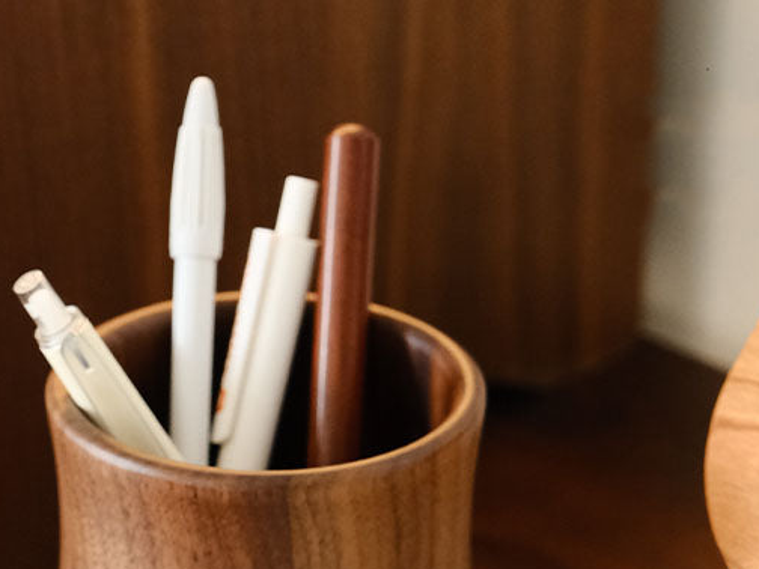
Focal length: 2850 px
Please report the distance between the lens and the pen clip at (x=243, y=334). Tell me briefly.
577 millimetres.
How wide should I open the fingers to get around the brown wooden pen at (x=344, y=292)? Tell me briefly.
Somewhere near 10 millimetres.
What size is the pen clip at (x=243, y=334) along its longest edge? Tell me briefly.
Best guess, 45 millimetres.
